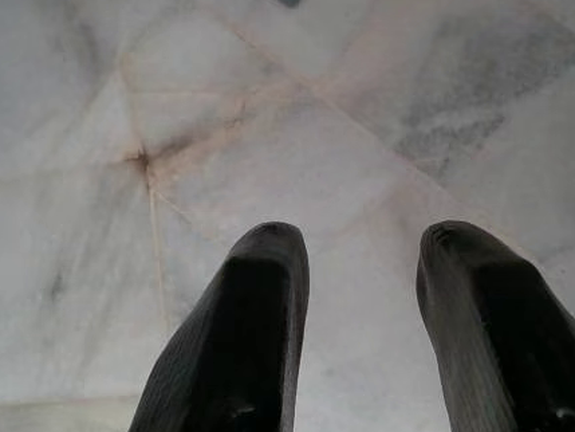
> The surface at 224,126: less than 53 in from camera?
Yes
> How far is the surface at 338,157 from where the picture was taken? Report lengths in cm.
It's roughly 71.3 cm from the lens.
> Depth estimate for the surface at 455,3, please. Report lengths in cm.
Roughly 69.4 cm from the viewpoint.
